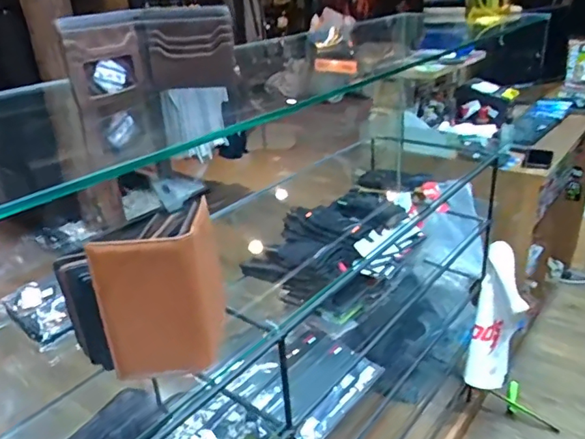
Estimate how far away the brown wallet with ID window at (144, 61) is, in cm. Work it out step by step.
Endpoints: (65, 67), (234, 46)
Real size ≈ 19.5 cm
Apparent size = √((234 − 65)² + (67 − 46)²) = 170 px
Focal length ≈ 510 px
Distance from the camera = focal length × real size ÷ apparent size = 510 × 19.5 ÷ 170 = 58.5 cm
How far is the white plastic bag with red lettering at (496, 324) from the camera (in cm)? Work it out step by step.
Endpoints: (508, 243), (479, 389)
Real size ≈ 39.8 cm
Apparent size = √((508 − 479)² + (389 − 243)²) = 149 px
Distance from the camera = focal length × real size ÷ apparent size = 510 × 39.8 ÷ 149 = 136.2 cm
